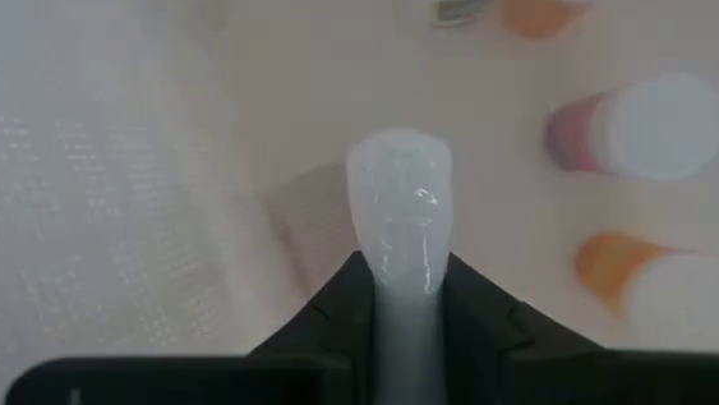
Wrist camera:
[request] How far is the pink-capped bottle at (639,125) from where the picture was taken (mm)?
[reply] 169
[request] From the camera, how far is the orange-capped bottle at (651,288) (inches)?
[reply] 7.1
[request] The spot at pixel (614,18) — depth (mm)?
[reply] 226
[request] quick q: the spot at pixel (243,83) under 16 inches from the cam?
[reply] yes
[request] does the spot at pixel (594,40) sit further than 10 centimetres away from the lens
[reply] yes
